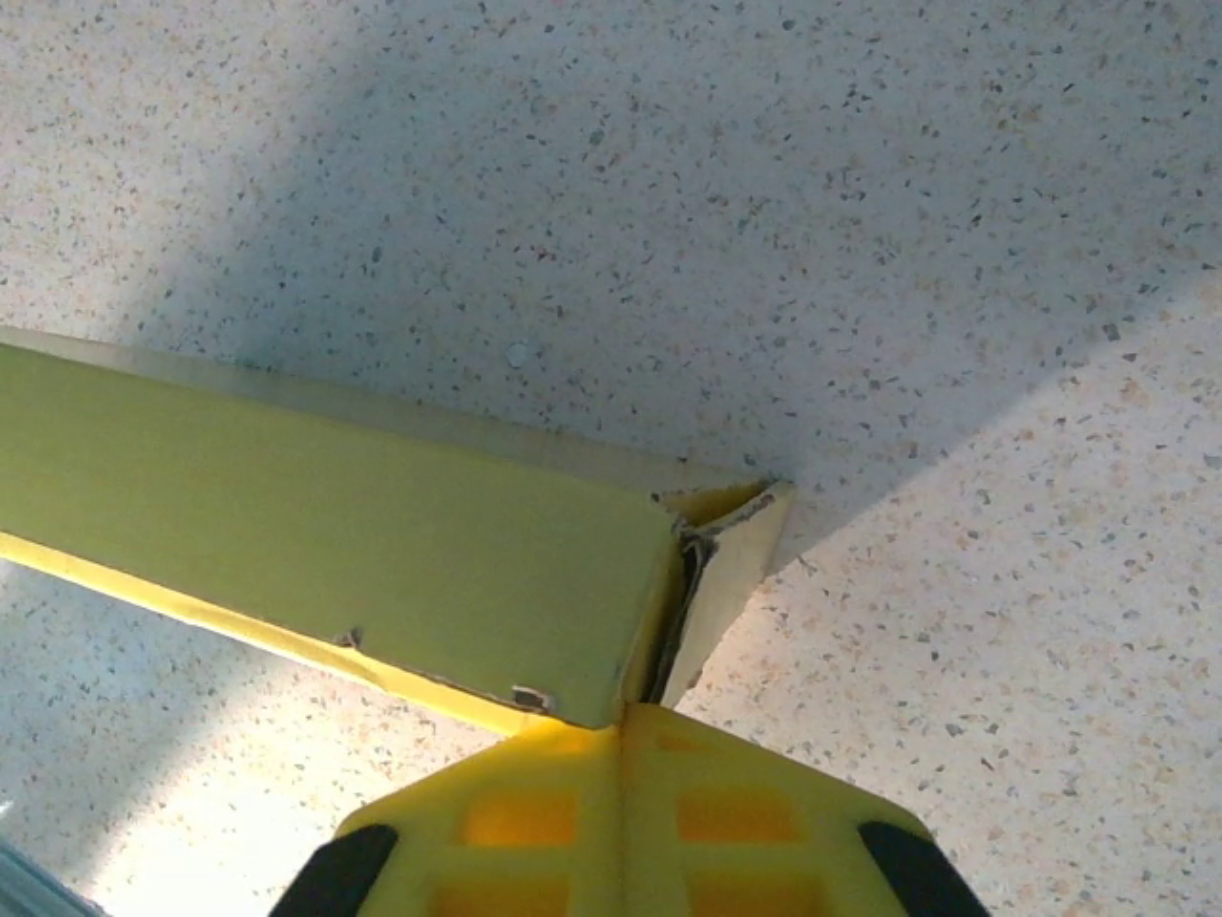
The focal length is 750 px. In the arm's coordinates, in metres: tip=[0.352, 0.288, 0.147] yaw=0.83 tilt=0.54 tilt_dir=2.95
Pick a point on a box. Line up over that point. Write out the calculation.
Box: pixel (493, 572)
Where the gripper would land: (758, 581)
Gap right in the picture ~ -0.016 m
Gap up in the picture ~ 0.022 m
Picture right, in the arm's axes = (cos(yaw), sin(yaw)) = (cos(0.83), sin(0.83)) = (0.675, 0.738)
Picture up, in the arm's axes = (-sin(yaw), cos(yaw)) = (-0.738, 0.675)
Move = gap right * picture right + gap up * picture up = -0.016 * (0.675, 0.738) + 0.022 * (-0.738, 0.675) = (-0.027, 0.003) m
New position = tip + move = (0.352, 0.288) + (-0.027, 0.003) = (0.325, 0.291) m
Distance to move = sqrt((-0.027)**2 + 0.003**2) = 0.027 m
Lined up before moving (within 0.02 m)? 0.027 >= 0.02, so no
